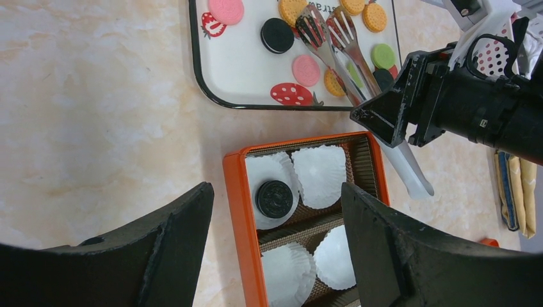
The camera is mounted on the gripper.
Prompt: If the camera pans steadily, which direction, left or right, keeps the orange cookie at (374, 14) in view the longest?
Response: right

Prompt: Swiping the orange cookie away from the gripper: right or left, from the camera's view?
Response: right

